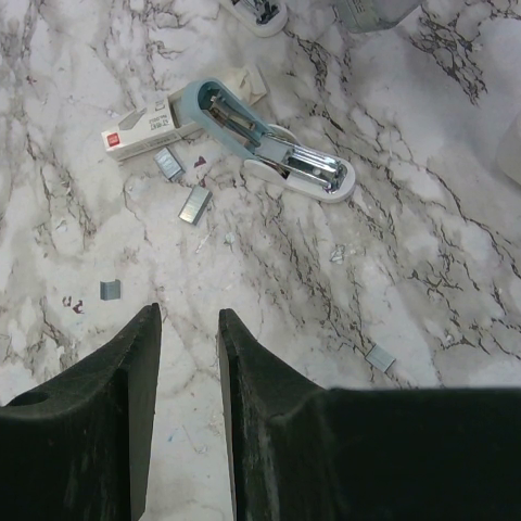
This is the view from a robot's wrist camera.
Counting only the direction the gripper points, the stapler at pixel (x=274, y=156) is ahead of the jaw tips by 136 millimetres.
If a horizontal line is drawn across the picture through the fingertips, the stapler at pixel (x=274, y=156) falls above it.
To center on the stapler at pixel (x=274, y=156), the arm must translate right.
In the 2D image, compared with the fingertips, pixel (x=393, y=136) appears higher.
